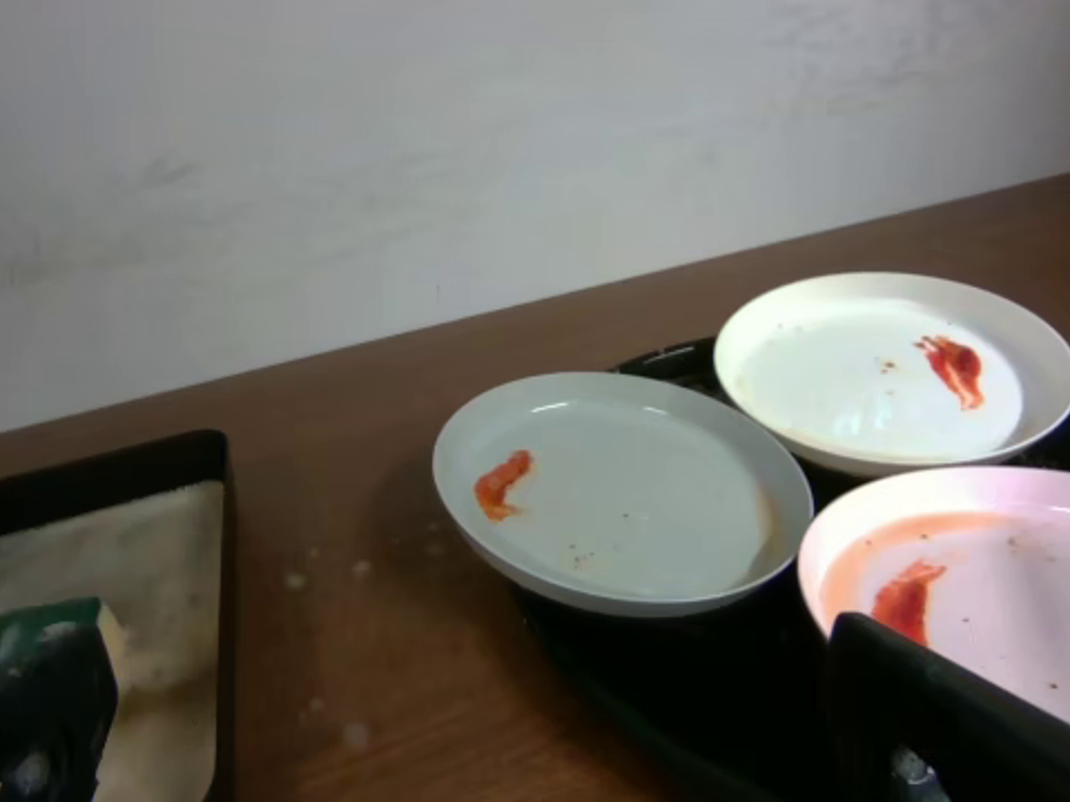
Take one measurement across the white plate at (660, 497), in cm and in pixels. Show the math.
True size ≈ 18.1 cm
Opposite edges: (432, 464), (806, 526)
Apparent size = √((806 − 432)² + (526 − 464)²) = 379 px
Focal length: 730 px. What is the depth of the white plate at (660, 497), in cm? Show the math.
Depth = focal length × true size / apparent size = 730 × 18.1 / 379 = 34.9 cm
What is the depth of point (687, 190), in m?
0.651
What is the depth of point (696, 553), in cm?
33.8
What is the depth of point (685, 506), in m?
0.368
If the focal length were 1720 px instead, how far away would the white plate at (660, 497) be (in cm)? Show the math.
Depth = focal length × true size / apparent size = 1720 × 18.1 / 379 = 82.1 cm
